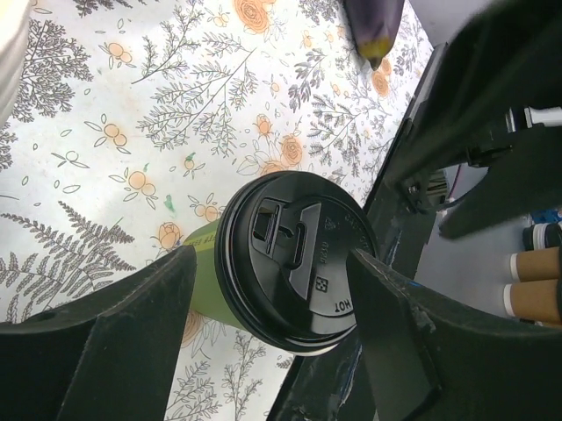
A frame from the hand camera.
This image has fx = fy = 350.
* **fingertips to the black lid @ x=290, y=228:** 1.7 cm
